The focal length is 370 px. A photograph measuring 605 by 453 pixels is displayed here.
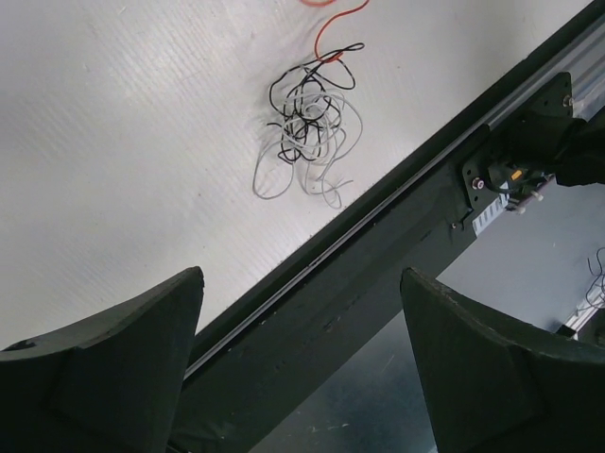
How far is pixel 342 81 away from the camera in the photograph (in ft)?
1.02

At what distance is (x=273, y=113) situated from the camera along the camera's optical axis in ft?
0.96

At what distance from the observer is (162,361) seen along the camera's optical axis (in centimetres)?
10.6

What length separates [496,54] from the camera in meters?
0.39

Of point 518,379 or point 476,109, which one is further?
point 476,109

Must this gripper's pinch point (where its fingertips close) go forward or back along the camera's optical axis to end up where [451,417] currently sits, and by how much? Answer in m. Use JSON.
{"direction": "back", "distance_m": 0.053}

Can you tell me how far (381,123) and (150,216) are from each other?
0.22 meters

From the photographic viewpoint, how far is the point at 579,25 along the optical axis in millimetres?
446

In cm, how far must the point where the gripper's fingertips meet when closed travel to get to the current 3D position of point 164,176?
16.6

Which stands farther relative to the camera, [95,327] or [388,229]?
[388,229]

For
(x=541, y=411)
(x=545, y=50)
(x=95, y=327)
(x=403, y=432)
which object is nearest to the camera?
(x=541, y=411)

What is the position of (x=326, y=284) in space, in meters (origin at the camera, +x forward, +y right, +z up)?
(0.378, 0.022, -0.053)

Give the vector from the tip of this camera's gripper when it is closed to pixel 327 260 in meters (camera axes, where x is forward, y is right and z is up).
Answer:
(0.223, 0.024, -0.011)

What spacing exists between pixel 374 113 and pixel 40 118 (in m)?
0.26

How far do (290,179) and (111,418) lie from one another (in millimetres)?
258

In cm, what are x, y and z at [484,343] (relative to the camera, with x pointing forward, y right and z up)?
(7.9, 3.8, -2.4)

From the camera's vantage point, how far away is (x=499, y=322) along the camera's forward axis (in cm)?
8.8

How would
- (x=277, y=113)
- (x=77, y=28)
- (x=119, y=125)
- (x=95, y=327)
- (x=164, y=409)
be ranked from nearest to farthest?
(x=95, y=327)
(x=164, y=409)
(x=77, y=28)
(x=119, y=125)
(x=277, y=113)

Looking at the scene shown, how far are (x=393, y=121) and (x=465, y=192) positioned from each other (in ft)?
0.47

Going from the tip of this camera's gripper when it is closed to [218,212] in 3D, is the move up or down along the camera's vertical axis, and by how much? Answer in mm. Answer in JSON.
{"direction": "up", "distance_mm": 33}

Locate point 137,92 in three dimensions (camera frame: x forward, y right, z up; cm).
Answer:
(24.2, -11.0, 9.2)

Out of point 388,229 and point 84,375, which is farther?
point 388,229

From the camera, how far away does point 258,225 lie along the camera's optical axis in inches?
12.63

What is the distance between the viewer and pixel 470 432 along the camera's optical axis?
0.09 metres

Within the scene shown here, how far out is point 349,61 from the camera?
30.9 cm

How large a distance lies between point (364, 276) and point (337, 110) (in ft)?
0.58

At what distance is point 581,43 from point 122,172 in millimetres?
546
